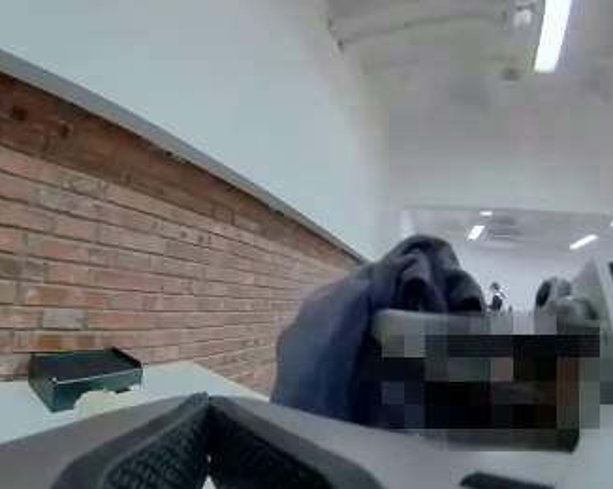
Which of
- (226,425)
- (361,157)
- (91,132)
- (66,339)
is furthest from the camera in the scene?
(361,157)

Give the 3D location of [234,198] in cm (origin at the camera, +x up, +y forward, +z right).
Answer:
(18.8, 111.2, -28.3)

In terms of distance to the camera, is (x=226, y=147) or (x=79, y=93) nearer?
(x=79, y=93)

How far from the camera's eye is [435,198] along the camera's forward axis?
10.510 ft

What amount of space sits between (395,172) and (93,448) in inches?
142.43

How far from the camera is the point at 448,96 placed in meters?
3.010

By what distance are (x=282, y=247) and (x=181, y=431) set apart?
145.0cm

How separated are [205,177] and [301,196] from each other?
53.7 cm

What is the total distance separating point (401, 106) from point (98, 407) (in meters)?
3.693

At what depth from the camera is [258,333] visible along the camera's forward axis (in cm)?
135.5

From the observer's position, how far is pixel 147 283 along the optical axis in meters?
0.743

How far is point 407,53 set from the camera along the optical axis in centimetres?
234.0

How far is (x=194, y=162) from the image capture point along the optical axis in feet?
2.712

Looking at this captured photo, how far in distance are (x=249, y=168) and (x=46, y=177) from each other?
0.652 m

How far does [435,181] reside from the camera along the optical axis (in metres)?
3.218

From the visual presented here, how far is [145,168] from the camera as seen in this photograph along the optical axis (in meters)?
0.717

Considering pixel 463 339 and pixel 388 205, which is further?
pixel 388 205

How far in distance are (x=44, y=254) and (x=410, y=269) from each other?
0.704m

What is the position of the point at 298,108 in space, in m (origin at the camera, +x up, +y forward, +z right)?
(0.644, 1.312, -0.014)

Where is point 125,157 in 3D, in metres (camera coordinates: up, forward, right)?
(0.252, 0.652, -0.480)

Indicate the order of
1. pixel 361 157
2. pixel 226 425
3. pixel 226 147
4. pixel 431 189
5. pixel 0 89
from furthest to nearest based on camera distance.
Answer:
pixel 431 189 > pixel 361 157 > pixel 226 147 > pixel 0 89 > pixel 226 425

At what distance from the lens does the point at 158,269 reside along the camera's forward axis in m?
0.783

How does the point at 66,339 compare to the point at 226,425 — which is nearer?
the point at 226,425
